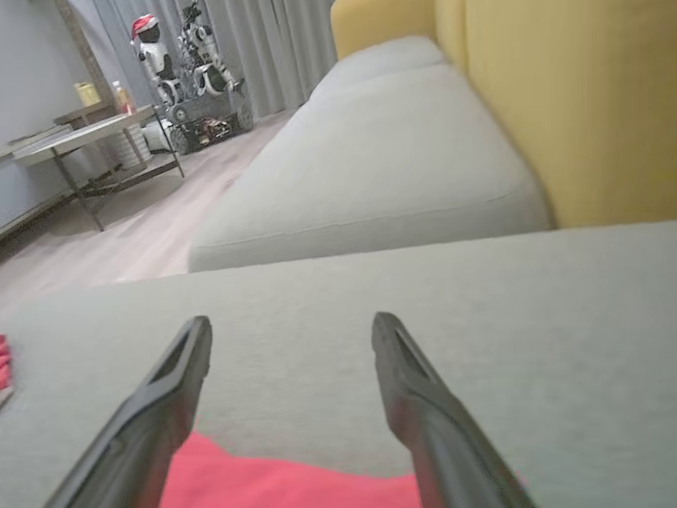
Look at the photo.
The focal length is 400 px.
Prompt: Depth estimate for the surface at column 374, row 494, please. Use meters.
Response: 0.159 m

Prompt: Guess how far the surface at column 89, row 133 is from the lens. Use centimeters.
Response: 182.9 cm

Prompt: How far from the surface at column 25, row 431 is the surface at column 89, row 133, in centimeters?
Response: 195.0 cm

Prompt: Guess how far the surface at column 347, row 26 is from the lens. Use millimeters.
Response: 2622 mm

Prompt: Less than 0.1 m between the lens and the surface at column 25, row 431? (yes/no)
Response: No

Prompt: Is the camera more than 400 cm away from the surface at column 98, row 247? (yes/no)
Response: No

